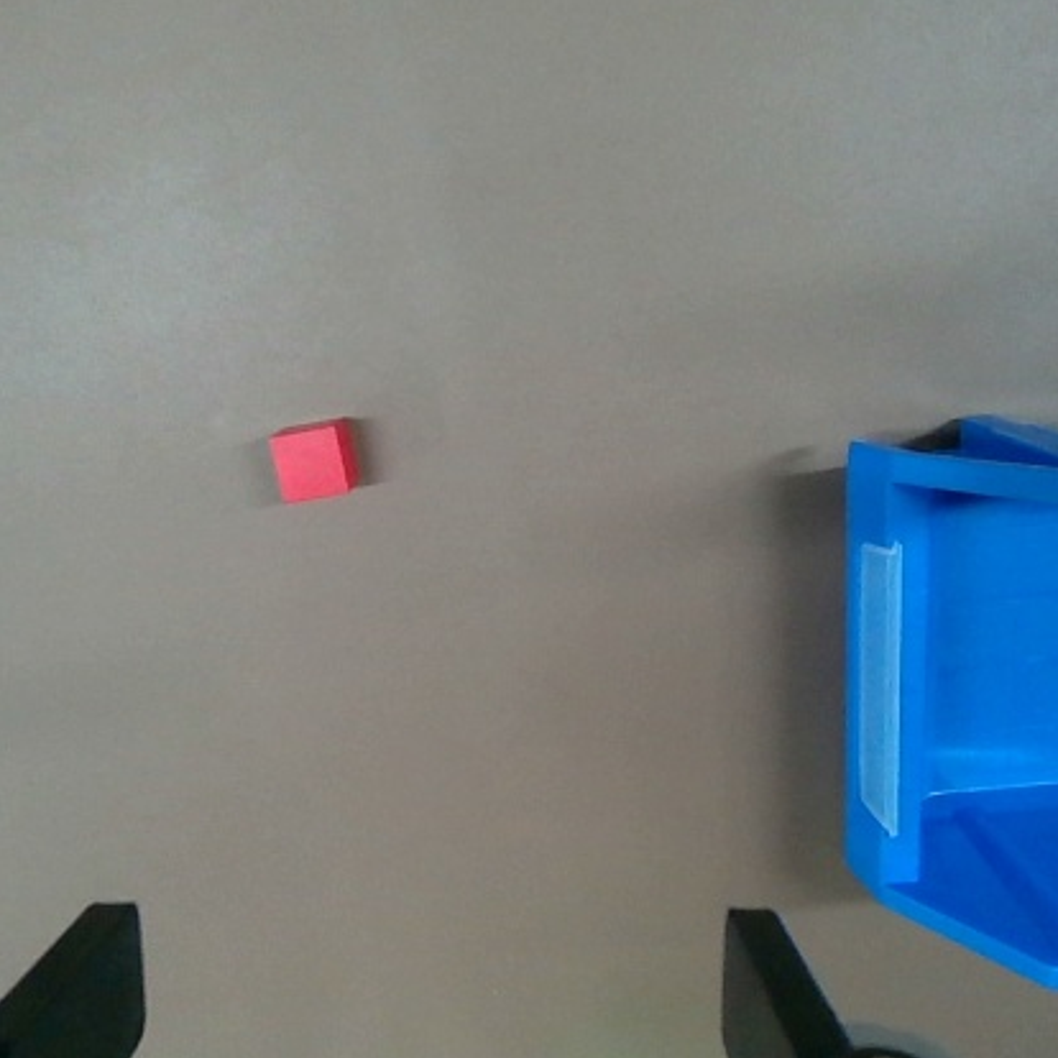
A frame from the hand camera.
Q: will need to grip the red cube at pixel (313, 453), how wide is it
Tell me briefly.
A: Best guess: 4.1 cm.
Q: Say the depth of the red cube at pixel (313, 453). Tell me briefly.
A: Maybe 51.0 cm.
